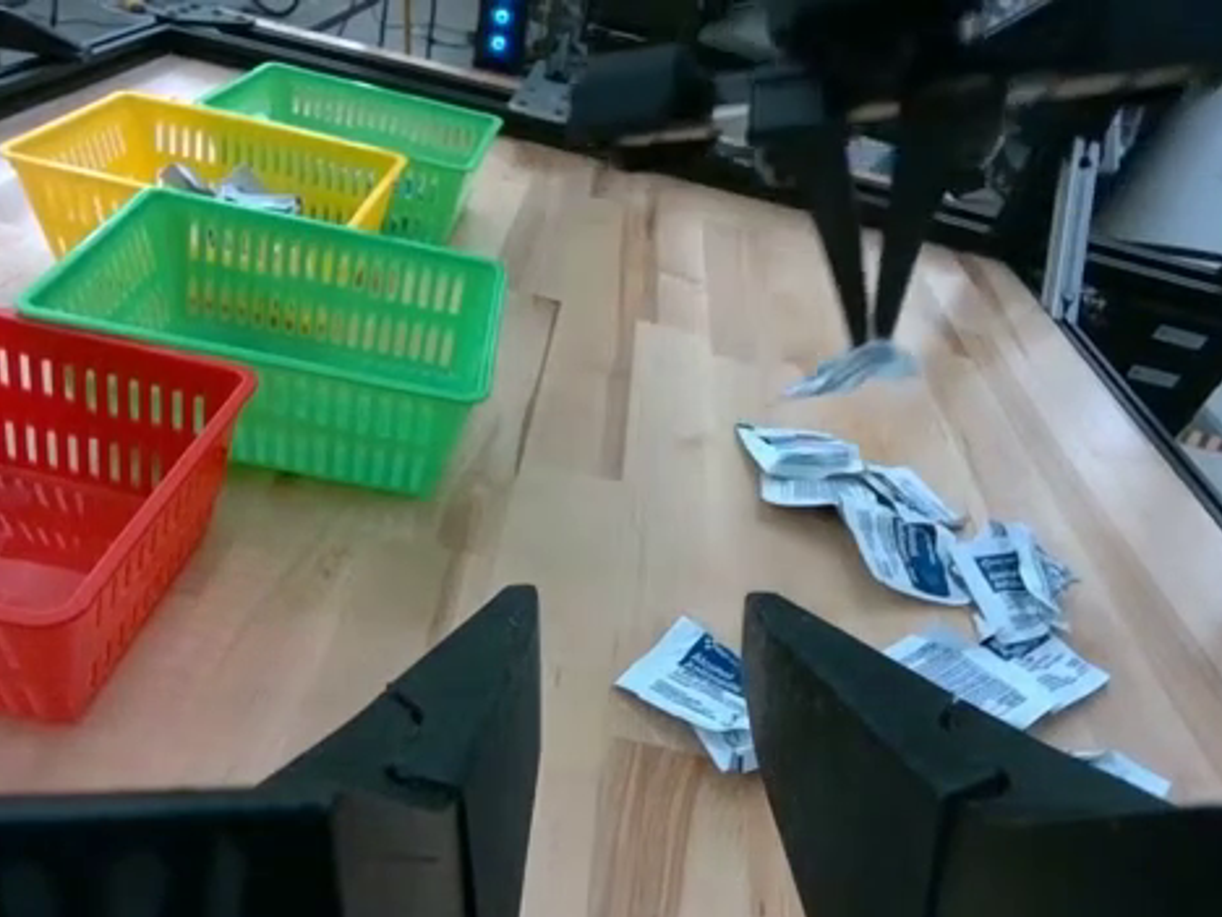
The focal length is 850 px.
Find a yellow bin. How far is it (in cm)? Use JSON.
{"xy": [134, 131], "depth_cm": 45.9}
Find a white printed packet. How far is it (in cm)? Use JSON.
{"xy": [959, 664], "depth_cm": 30.5}
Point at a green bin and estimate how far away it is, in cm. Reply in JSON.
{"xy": [353, 312], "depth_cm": 38.6}
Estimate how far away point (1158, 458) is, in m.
0.500
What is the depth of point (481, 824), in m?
0.068
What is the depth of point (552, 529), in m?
0.337
